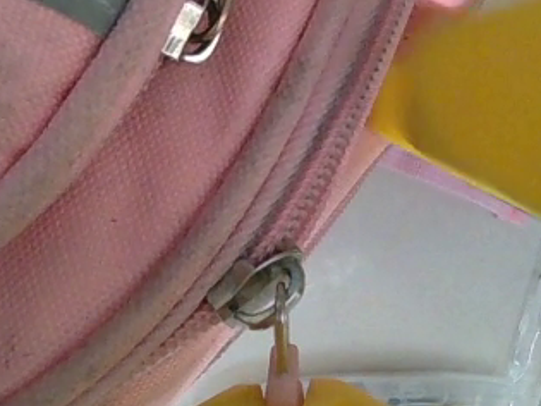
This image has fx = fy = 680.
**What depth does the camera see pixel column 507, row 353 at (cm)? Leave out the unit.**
29.3

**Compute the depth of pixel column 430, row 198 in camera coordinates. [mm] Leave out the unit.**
253

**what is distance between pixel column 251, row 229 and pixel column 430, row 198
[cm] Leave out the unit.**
16.6

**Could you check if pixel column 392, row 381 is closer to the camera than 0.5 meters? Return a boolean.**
true

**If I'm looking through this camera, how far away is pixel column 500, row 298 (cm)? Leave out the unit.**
28.3

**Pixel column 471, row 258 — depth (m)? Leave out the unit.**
0.270

